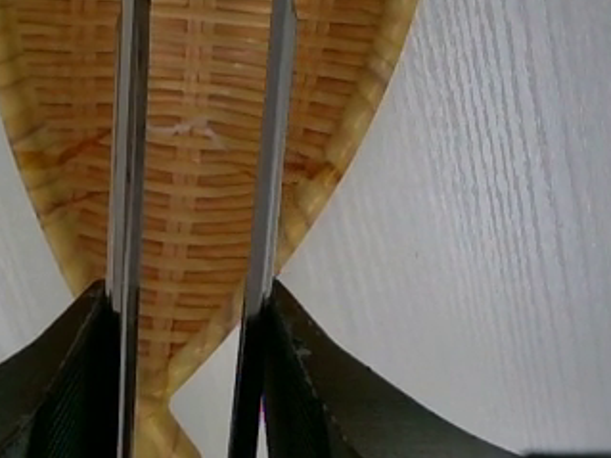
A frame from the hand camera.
Looking at this photo, what's the depth of the point at (512, 274)?
[A] 0.77 metres
[B] 0.23 metres
[C] 0.13 metres
[D] 0.42 metres

[B] 0.23 metres

From the camera, how far is the orange leaf-shaped dish seen at (207, 106)?
[A] 0.10 metres
[B] 0.20 metres
[C] 0.42 metres

[B] 0.20 metres

The point at (372, 23) nearer to the lens than the point at (378, 426)?
[A] Yes
[B] No

[B] No

